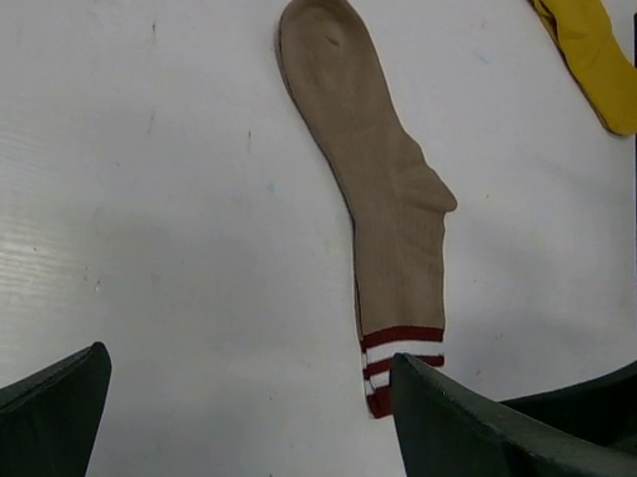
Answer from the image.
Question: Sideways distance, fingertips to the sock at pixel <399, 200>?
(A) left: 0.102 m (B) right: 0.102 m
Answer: B

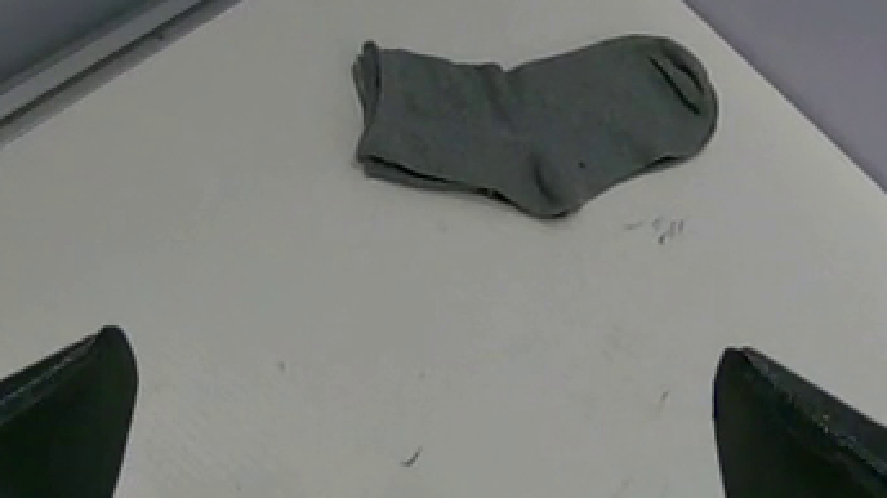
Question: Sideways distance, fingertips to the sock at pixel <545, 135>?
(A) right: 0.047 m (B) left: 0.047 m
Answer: A

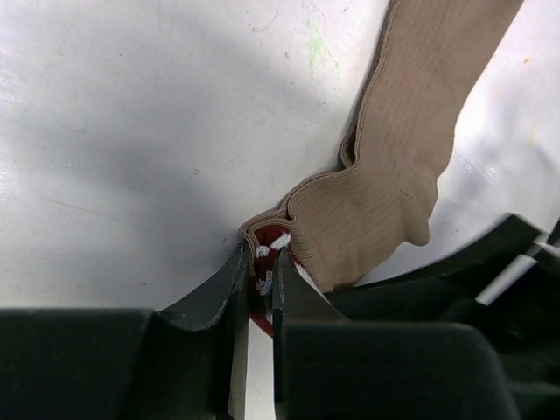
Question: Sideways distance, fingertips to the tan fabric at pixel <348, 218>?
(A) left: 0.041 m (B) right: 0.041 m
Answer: B

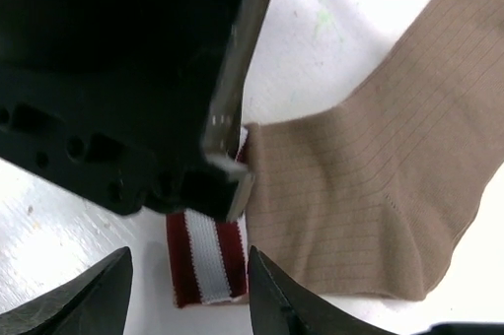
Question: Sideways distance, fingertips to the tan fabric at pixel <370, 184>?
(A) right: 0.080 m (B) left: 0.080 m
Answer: A

